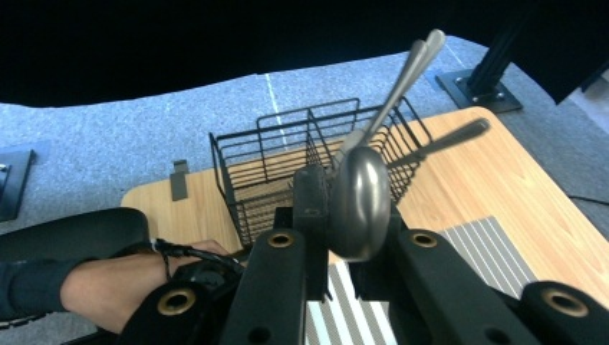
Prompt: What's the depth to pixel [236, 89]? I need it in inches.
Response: 58.1 in from the camera.

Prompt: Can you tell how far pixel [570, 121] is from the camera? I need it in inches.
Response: 55.3 in.

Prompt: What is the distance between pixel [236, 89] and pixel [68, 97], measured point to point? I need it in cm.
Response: It's about 65.7 cm.

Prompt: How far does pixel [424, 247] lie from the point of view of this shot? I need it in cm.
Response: About 7.0 cm from the camera.

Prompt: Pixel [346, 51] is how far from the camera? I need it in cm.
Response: 123.6 cm or so.

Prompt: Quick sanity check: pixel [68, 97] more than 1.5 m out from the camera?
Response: No

